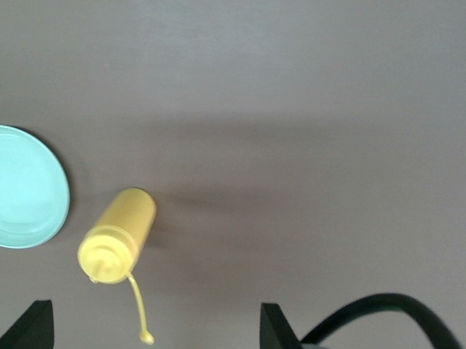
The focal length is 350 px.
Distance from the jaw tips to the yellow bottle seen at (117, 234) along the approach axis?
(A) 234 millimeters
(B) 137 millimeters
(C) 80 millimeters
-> A
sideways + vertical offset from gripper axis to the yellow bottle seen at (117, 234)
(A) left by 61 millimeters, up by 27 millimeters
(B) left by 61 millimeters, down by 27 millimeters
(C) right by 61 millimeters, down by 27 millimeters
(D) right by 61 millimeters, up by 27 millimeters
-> B
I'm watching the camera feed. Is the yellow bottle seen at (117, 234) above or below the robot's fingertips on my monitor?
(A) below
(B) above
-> B
